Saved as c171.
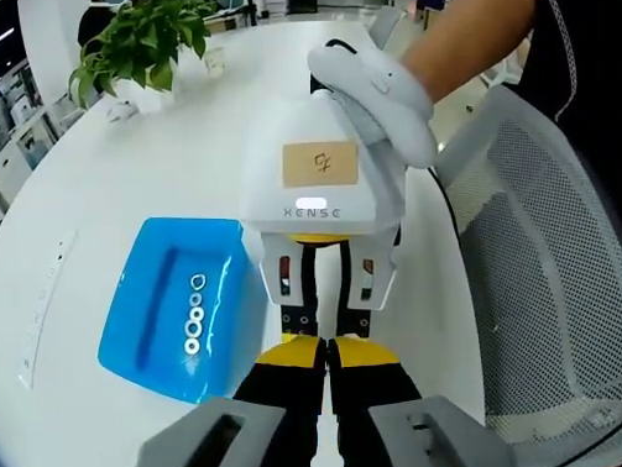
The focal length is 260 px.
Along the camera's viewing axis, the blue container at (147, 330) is 223 millimetres out.
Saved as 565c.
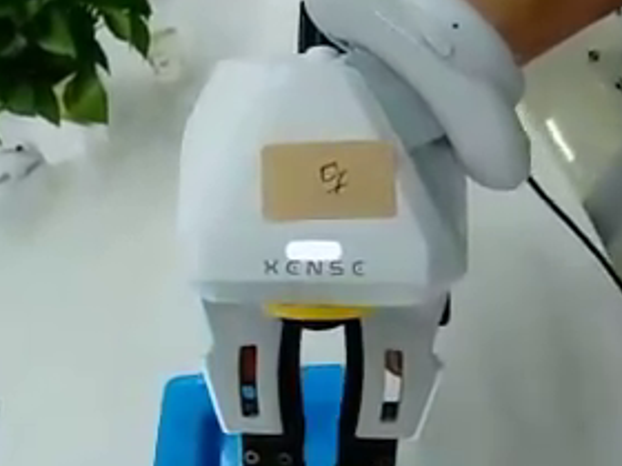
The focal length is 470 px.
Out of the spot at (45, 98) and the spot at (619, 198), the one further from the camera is the spot at (45, 98).
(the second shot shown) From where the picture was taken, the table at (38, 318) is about 423 millimetres away.
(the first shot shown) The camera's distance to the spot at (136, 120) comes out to 526 millimetres.
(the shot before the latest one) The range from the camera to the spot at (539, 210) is 203 millimetres.
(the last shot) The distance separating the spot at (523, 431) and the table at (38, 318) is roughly 454 millimetres.
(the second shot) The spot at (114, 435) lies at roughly 318 millimetres from the camera.
